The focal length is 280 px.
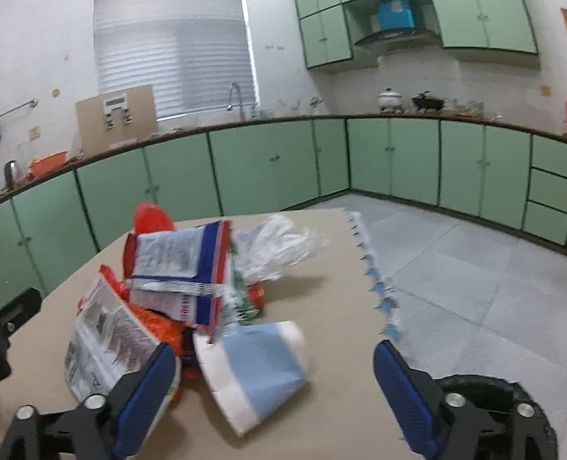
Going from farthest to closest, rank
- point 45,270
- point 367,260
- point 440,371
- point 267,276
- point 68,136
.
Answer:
point 68,136
point 45,270
point 440,371
point 367,260
point 267,276

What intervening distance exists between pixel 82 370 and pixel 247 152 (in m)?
1.872

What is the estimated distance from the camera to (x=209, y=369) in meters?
0.165

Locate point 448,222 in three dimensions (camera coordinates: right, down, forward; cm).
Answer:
(121.3, -9.3, 180.0)

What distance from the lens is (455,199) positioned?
1846 millimetres

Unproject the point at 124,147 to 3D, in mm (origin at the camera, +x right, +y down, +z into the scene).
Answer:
(-926, -518, 1402)

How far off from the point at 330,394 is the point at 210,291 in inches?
4.79

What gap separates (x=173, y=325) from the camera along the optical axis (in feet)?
0.641

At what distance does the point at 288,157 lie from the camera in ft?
7.032

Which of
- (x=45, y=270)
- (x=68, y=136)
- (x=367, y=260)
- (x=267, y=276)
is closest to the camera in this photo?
(x=267, y=276)

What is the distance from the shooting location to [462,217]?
6.012 feet

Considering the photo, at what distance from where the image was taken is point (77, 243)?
131.3cm

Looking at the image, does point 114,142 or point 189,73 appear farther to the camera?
point 189,73

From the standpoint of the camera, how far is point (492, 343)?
734 mm

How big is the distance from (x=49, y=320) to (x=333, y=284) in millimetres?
433

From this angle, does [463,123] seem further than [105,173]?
Yes

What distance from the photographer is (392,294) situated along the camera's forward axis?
0.291 metres

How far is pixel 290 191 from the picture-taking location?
7.332 ft

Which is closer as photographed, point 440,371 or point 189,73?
point 440,371

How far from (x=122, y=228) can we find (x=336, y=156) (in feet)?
6.190

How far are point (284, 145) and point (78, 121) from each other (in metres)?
1.515

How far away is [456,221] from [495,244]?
42.4cm

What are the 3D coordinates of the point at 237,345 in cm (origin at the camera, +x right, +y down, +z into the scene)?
(-3.2, 8.1, 18.2)
